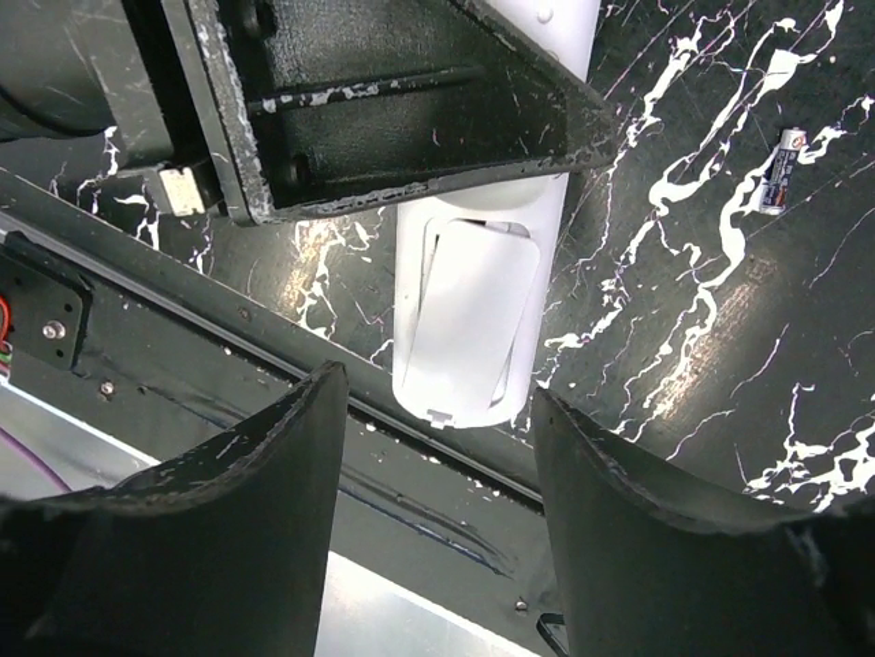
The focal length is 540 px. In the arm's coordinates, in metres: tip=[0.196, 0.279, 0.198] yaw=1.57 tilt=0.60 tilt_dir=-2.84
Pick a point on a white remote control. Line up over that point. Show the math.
White remote control: at (472, 320)
Where the gripper would land: (445, 386)
Gap right in the picture ≈ 0.009 m
Gap up in the picture ≈ 0.021 m
Picture right, in the arm's axes = (cos(yaw), sin(yaw)) = (cos(1.57), sin(1.57)) = (0.001, 1.000)
Picture up, in the arm's axes = (-sin(yaw), cos(yaw)) = (-1.000, 0.001)
Move = gap right × picture right + gap up × picture up = 0.009 × (0.001, 1.000) + 0.021 × (-1.000, 0.001) = (-0.021, 0.009) m
New position = tip + move = (0.196, 0.279) + (-0.021, 0.009) = (0.175, 0.288) m
Length of the move = √((-0.021)² + 0.009²) = 0.023 m
Lined up to begin with (within 0.02 m)? 0.023 ≥ 0.02, so no
